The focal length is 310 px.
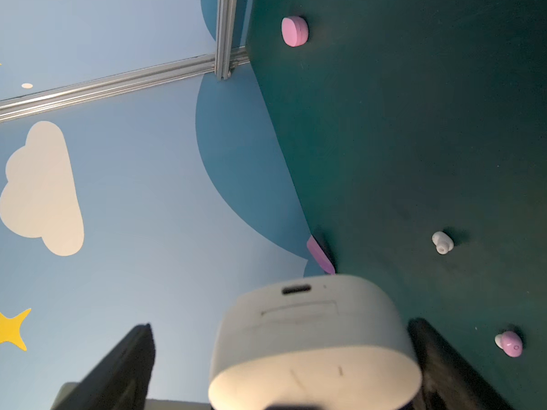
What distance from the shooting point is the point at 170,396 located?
2.408 ft

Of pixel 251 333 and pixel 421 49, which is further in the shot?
pixel 421 49

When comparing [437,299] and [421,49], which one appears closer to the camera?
[421,49]

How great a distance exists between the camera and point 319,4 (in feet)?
1.349

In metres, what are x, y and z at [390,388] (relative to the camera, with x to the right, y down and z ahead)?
(0.031, 0.045, 0.089)

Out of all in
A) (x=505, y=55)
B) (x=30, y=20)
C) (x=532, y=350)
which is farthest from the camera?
(x=30, y=20)

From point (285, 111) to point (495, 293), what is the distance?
1.605 feet

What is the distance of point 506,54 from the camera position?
0.716 feet

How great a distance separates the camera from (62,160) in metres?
0.716

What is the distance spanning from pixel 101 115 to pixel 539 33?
831mm

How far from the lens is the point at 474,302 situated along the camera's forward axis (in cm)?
34.3

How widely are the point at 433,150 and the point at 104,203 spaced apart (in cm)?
70.7

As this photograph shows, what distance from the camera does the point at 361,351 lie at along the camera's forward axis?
0.263 ft

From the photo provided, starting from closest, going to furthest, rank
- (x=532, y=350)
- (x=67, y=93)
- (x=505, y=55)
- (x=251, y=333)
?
(x=251, y=333) < (x=505, y=55) < (x=532, y=350) < (x=67, y=93)

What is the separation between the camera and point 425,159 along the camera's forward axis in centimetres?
33.3

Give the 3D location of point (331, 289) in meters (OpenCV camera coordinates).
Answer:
(0.017, 0.022, 0.092)

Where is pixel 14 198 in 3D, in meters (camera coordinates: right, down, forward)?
(-0.586, -0.016, 0.688)

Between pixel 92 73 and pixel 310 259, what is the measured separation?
68.9 cm

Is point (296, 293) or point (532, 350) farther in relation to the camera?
point (532, 350)

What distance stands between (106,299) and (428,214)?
0.685m

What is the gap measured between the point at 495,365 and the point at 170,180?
68.7 cm

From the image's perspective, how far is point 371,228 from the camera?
49.0 cm

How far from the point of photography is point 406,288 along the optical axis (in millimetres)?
457
